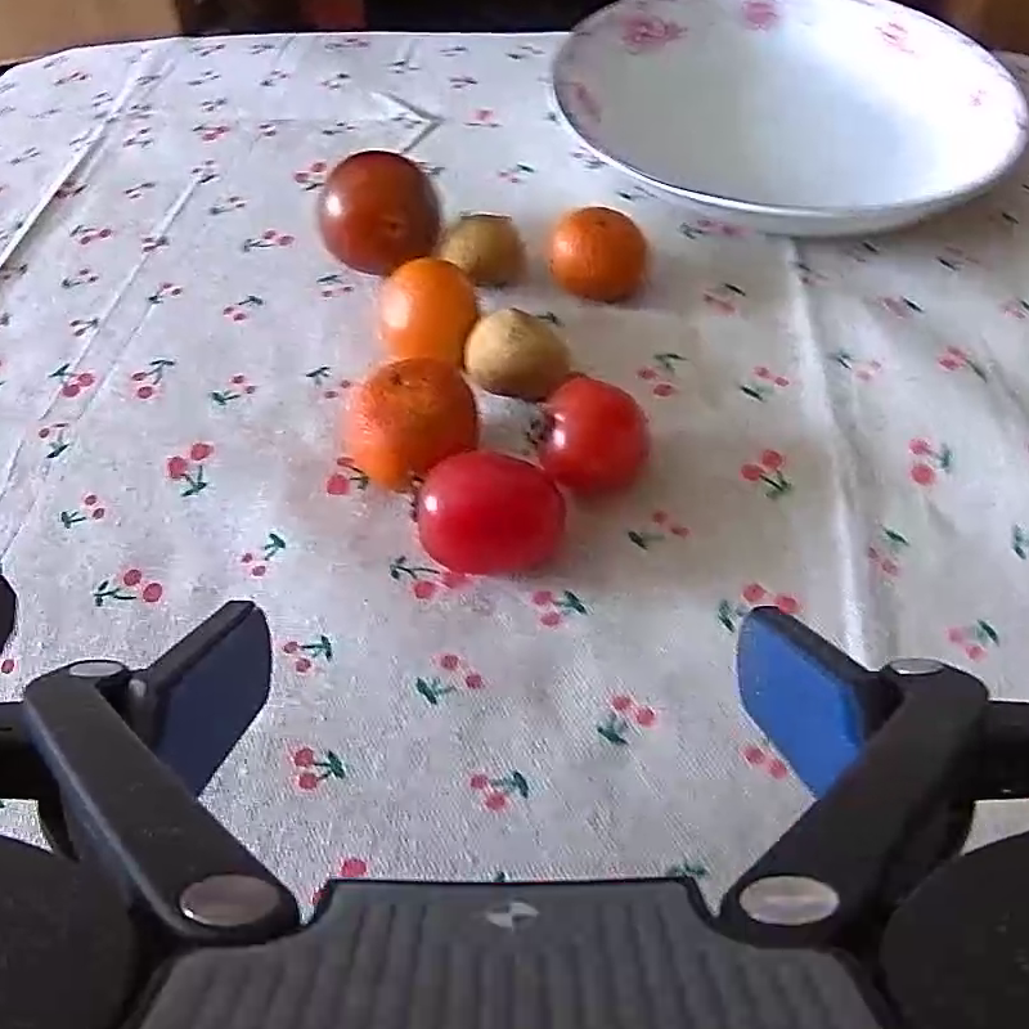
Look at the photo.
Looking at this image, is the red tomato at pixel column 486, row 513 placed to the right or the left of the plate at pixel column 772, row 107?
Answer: Left.
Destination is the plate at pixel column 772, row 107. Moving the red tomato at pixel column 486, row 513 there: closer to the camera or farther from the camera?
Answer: Farther.
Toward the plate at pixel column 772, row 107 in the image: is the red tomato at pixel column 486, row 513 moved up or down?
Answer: Up.
